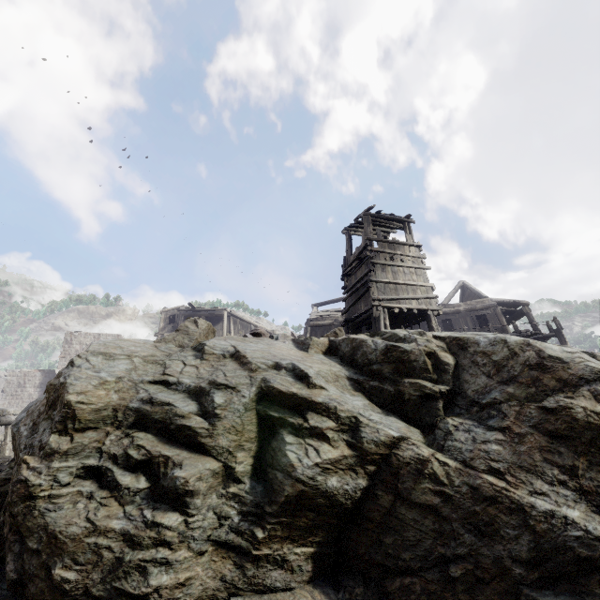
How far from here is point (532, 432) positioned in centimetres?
421

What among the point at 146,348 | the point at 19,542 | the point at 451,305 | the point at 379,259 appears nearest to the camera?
the point at 19,542

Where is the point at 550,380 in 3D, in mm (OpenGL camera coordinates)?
(3840, -1227, -4594)

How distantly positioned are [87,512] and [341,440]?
3.47m

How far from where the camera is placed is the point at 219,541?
3947 millimetres

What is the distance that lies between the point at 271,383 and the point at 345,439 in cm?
145

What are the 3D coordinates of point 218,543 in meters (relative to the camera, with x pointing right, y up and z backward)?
(-1.07, -3.20, -3.95)

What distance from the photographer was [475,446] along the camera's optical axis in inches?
171

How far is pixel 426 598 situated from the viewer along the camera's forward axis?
3973 millimetres

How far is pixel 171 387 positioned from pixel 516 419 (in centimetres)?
537

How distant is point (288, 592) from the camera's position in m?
4.08

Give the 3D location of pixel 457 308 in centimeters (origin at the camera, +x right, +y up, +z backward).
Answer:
(1198, -68, -2275)

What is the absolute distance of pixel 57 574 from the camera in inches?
136

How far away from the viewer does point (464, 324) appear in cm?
2233

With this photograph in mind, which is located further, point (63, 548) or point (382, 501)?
point (382, 501)

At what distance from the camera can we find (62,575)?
136 inches

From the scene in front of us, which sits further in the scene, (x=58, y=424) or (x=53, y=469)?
(x=58, y=424)

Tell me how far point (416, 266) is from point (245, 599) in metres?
14.8

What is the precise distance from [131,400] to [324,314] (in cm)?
2169

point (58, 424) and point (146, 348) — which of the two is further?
point (146, 348)

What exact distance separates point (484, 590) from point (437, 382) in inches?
107

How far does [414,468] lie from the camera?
4.37m

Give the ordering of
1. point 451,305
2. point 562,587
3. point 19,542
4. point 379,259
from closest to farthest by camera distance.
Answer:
point 562,587 → point 19,542 → point 379,259 → point 451,305
